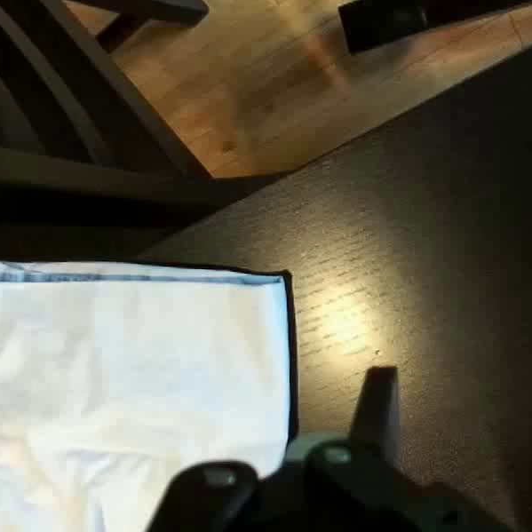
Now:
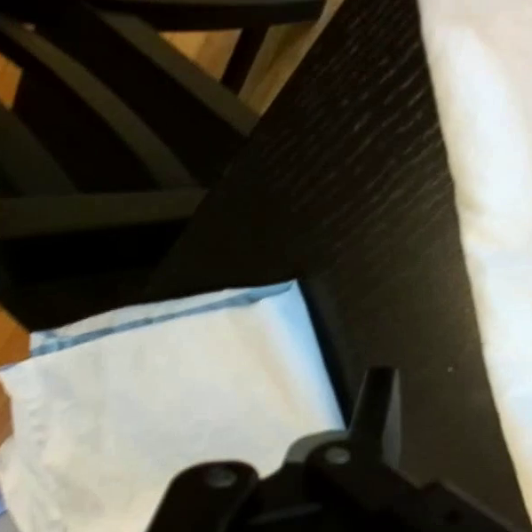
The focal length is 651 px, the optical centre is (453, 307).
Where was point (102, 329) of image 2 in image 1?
[85, 274]
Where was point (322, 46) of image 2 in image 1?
[355, 147]
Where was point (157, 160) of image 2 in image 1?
[93, 135]
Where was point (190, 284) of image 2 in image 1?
[190, 260]
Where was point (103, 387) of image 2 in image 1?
[84, 319]
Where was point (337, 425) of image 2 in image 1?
[285, 378]
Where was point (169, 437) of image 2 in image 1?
[142, 366]
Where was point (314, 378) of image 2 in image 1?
[280, 344]
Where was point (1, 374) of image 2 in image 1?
out of view
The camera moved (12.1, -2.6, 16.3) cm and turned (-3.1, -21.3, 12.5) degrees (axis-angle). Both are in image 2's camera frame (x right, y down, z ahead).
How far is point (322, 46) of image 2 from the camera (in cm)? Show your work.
Match in image 1: (355, 147)
Lens distortion: small
Corrected for the turn = (355, 147) rotated by (3.1, 21.3, -12.5) degrees = (561, 107)
Parallax in x = 561 - 322 = 239 px
Pixels from centre = 561 - 453 = 108 px
Depth = (focal length * move right - pixels from centre * move ahead) / parallax = (651 * 12.1 - 108 * 16.3) / 239 = (7877.1 - 1760.4) / 239 = 6116.7 / 239 = 25.6 cm
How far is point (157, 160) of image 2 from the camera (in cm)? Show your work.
Match in image 1: (93, 135)
Lens distortion: small
Corrected for the turn = (93, 135) rotated by (3.1, 21.3, -12.5) degrees = (334, 170)
Parallax in x = 334 - 157 = 177 px
Pixels from centre = 334 - 453 = -119 px
Depth = (focal length * move right - pixels from centre * move ahead) / parallax = (651 * 12.1 - (-119) * 16.3) / 177 = (7877.1 - (-1939.7)) / 177 = 9816.8 / 177 = 55.5 cm
